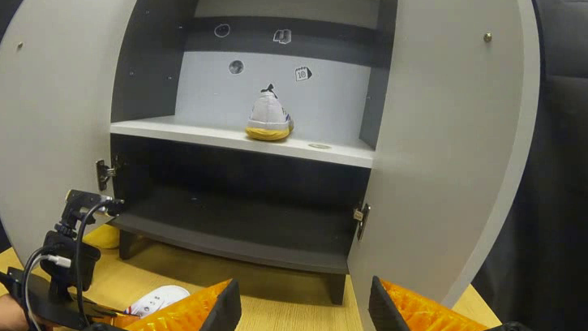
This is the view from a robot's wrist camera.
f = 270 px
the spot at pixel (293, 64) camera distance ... 58.8 cm
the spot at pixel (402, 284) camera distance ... 19.2 cm
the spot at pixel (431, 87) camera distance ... 20.6 cm
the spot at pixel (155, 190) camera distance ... 57.9 cm
